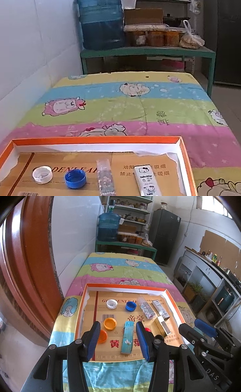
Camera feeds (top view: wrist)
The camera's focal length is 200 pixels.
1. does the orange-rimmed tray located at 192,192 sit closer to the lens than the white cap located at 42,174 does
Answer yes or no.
Yes.
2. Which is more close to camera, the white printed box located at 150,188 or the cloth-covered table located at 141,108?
The white printed box.
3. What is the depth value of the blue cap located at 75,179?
26 centimetres.
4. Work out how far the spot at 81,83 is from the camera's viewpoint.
68 centimetres.
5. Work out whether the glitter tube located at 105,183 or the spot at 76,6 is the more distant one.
The spot at 76,6.
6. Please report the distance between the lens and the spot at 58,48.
84 centimetres.
